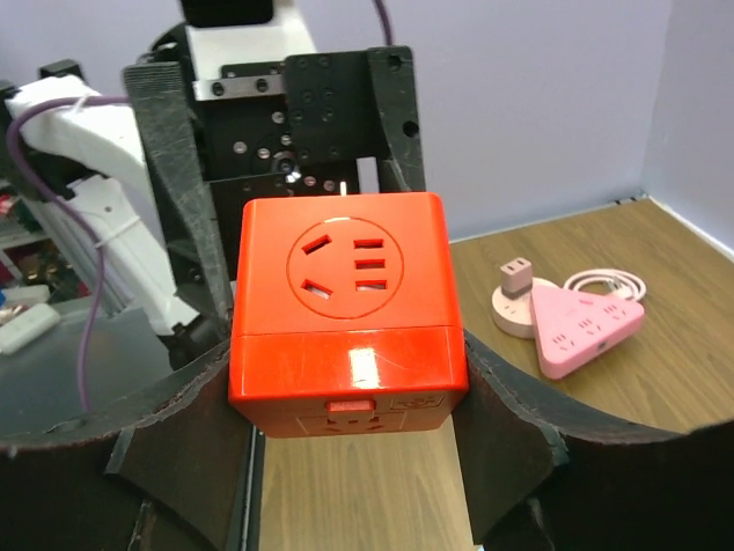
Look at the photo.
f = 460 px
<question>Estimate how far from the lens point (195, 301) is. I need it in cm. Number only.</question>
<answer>20.2</answer>
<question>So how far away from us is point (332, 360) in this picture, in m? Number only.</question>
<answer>0.111</answer>
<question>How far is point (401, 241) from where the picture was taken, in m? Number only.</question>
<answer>0.126</answer>
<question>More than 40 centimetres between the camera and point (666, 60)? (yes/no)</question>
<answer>Yes.</answer>
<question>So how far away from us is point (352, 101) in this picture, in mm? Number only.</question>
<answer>222</answer>
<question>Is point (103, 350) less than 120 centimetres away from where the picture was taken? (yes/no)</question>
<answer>Yes.</answer>
